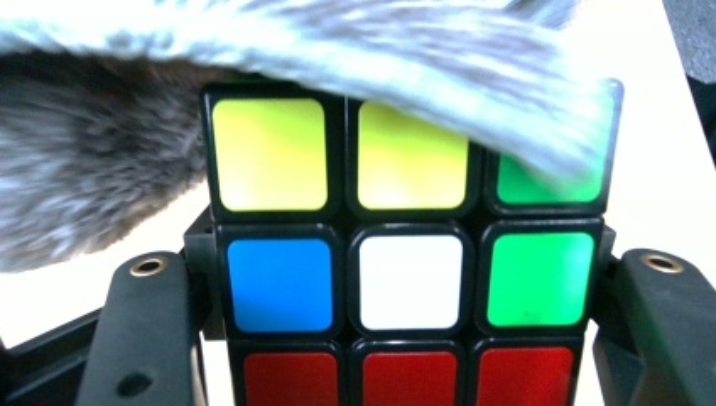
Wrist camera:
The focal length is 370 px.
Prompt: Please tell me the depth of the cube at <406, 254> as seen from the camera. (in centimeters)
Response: The cube at <406, 254> appears at a camera distance of 6.7 cm.

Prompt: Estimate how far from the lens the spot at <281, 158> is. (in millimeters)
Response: The range from the camera to the spot at <281, 158> is 64 mm.

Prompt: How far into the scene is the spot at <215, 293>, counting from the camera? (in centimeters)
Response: Measured from the camera, the spot at <215, 293> is 7.5 cm away.

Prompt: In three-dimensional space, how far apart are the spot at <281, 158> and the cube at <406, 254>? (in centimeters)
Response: The actual distance between the spot at <281, 158> and the cube at <406, 254> is close to 2.8 cm.

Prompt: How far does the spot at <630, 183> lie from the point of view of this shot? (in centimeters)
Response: The camera sees the spot at <630, 183> at a depth of 15.1 cm.

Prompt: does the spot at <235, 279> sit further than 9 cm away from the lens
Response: No.

